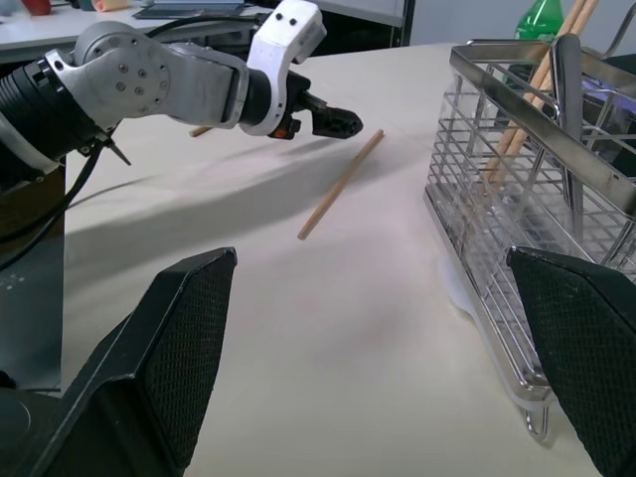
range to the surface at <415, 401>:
0.22 meters
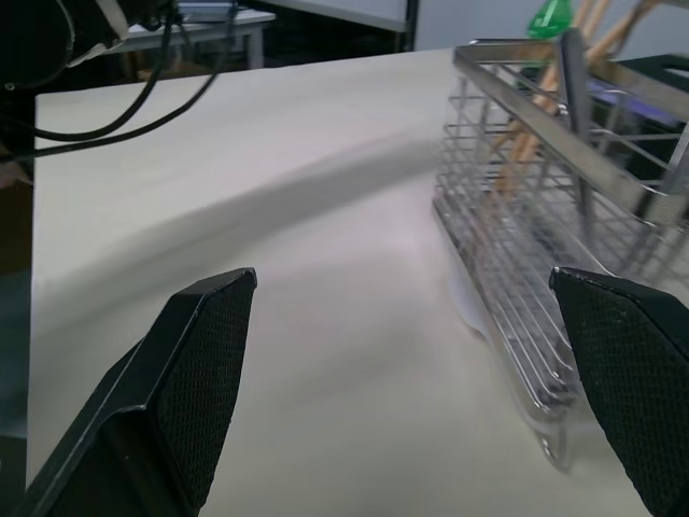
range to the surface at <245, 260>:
0.33 meters
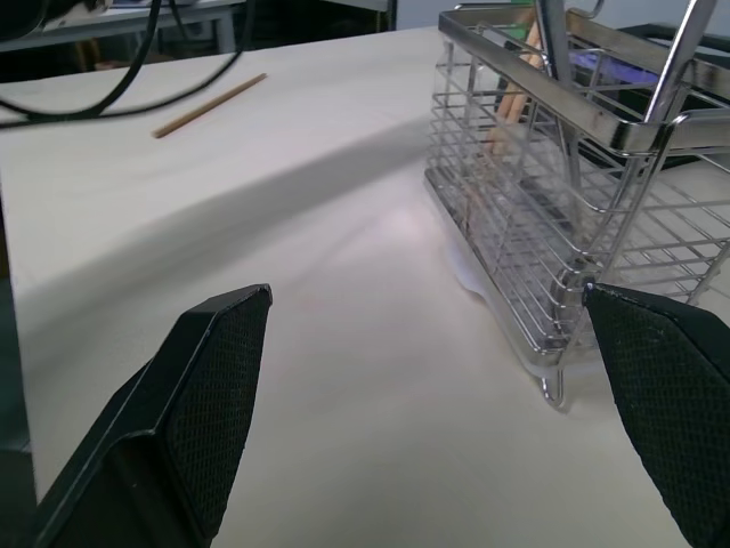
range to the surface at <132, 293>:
0.29 meters
